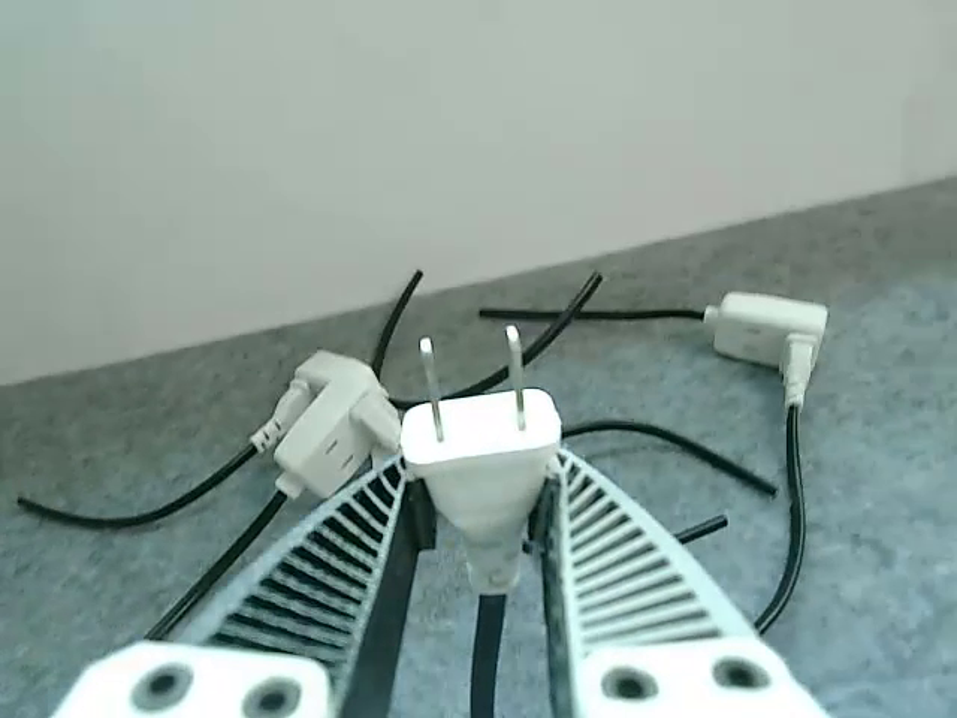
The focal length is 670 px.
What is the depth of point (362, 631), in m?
0.083
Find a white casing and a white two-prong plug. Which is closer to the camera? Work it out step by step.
White casing: pixel (752, 325), depth ≈ 33.4 cm
White two-prong plug: pixel (483, 449), depth ≈ 11.1 cm
Compare the depths: 11.1 < 33.4
Answer: white two-prong plug
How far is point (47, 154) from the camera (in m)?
0.350
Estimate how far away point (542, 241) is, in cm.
44.4
